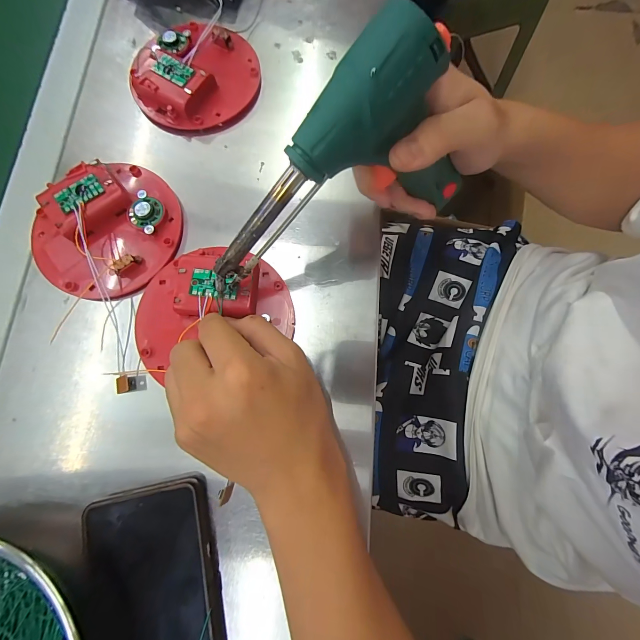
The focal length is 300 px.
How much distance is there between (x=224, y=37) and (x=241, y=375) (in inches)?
13.26

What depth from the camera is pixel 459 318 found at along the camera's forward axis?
35.1 cm

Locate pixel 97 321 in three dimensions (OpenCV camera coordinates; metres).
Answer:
(-0.183, 0.001, 0.247)

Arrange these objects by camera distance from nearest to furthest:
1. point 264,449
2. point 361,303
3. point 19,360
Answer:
point 264,449, point 19,360, point 361,303

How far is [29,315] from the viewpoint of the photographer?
247 mm

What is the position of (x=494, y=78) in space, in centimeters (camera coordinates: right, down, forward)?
(54.2, -75.1, 93.2)

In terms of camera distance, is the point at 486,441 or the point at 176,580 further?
the point at 486,441

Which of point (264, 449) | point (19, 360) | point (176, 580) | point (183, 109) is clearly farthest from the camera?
point (183, 109)

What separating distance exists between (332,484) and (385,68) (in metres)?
0.22

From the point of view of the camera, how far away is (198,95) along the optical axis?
0.891ft

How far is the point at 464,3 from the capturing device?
68.9 centimetres

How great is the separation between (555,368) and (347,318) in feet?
1.04

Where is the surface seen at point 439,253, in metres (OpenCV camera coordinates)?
(0.150, -0.083, 0.378)

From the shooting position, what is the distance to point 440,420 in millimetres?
335

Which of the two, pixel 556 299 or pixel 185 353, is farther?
pixel 556 299

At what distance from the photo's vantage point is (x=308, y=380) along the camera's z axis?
19.1 cm

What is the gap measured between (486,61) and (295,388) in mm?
1159

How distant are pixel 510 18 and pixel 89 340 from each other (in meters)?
1.12

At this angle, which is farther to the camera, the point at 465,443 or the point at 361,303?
the point at 361,303

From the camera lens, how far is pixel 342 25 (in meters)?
0.29

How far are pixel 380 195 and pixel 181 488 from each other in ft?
0.82

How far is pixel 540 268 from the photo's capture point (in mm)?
357

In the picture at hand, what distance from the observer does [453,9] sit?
2.276ft
